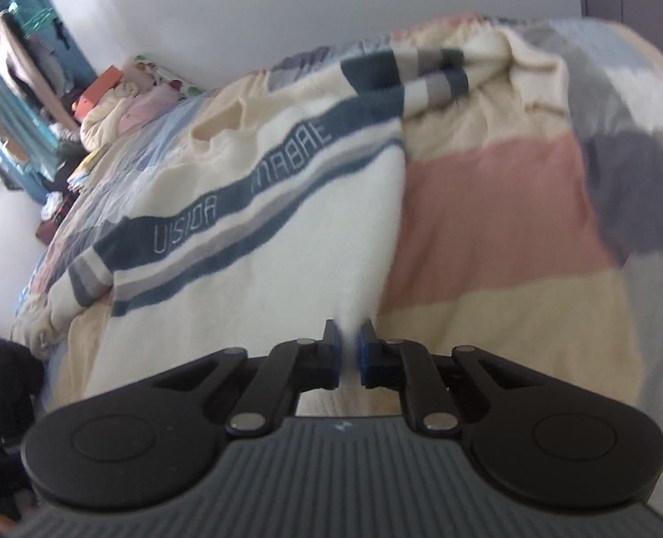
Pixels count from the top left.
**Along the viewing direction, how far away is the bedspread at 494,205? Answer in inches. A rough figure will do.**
11 inches

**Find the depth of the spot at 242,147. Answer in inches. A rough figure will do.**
22 inches

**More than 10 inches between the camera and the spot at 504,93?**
yes

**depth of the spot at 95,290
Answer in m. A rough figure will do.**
0.51 meters

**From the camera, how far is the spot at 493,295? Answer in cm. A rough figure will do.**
25 centimeters

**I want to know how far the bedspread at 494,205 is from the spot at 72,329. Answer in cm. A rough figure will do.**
75 centimeters

